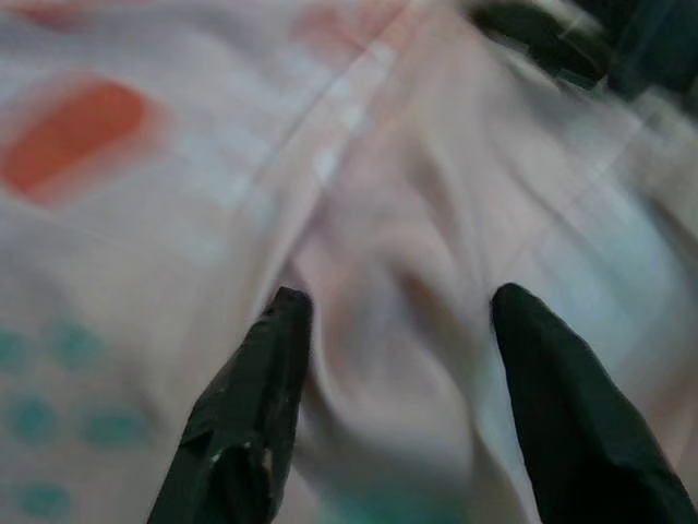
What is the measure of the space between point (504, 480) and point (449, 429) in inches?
0.59

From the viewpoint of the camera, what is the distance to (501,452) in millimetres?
93

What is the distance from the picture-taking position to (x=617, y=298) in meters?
0.12

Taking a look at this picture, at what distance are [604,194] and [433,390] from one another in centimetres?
9.1

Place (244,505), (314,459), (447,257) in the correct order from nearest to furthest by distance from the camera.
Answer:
(244,505) < (314,459) < (447,257)

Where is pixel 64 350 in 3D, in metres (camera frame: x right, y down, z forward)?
(-0.061, 0.019, 0.093)

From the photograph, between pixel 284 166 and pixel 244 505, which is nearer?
pixel 244 505

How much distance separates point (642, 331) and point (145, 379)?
0.422 ft

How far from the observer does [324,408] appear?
93 millimetres

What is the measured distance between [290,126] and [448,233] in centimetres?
5.6

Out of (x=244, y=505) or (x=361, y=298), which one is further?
(x=361, y=298)

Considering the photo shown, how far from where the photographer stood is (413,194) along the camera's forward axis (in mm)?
122

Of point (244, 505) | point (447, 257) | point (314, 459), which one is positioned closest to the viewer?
point (244, 505)

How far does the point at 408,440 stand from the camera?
0.09 metres

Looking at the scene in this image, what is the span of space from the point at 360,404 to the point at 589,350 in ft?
0.15

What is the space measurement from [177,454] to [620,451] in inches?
2.43

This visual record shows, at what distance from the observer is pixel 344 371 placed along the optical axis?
97 mm

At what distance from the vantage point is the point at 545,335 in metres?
0.08

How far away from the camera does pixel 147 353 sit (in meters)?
0.09

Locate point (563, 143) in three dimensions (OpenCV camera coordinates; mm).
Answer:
(70, -40, 148)

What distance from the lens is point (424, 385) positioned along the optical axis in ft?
0.32

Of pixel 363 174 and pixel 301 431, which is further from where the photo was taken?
pixel 363 174

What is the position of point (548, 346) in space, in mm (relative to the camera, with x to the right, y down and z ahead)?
(35, 15, 80)
